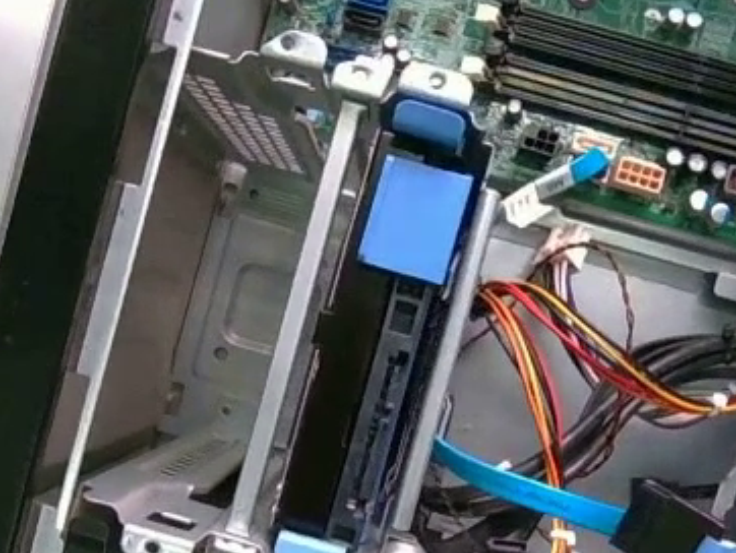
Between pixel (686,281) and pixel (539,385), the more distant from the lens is pixel (686,281).
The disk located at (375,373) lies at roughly 19.3 cm from the camera.
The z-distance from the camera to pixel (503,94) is 32.9 cm.
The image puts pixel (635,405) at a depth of 28.3 cm.
